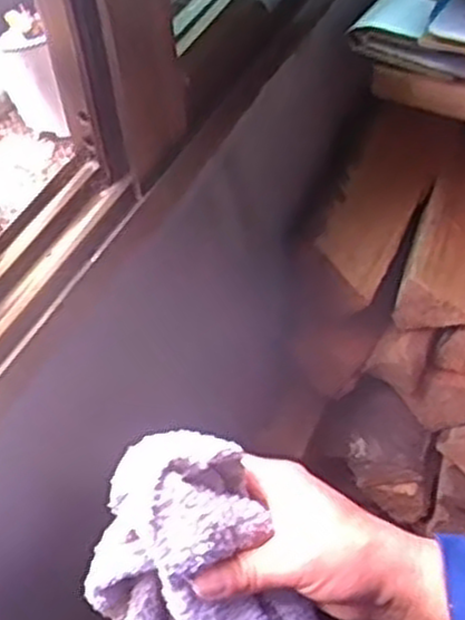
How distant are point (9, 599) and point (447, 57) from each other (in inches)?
21.03

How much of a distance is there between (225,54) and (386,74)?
0.471 ft

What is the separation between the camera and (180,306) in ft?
2.042

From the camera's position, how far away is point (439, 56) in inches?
23.86

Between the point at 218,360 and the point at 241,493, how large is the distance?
266mm

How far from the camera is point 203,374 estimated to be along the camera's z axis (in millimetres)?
685

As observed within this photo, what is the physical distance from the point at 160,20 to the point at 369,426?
465 mm

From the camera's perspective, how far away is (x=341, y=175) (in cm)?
71.7

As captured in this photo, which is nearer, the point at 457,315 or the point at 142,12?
the point at 142,12

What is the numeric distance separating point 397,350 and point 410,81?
223 mm

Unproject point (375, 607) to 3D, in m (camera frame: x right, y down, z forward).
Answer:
(0.071, 0.148, 0.420)

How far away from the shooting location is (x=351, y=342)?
2.433 feet

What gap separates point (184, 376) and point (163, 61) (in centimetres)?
26.9

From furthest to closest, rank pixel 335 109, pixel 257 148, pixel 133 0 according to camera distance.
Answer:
1. pixel 335 109
2. pixel 257 148
3. pixel 133 0

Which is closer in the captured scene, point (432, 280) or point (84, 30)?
point (84, 30)

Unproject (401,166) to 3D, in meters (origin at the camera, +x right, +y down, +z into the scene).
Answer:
(0.147, -0.124, 0.756)

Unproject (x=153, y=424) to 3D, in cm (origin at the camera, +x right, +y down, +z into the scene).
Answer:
(-6.2, 9.0, 67.1)

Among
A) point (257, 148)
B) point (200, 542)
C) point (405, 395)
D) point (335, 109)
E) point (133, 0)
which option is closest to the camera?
point (200, 542)

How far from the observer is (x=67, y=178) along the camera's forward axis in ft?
1.768

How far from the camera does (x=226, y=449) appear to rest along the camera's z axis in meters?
0.408

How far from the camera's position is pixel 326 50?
2.153 ft

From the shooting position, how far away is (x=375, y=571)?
0.402 m

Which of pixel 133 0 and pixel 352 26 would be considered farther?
pixel 352 26
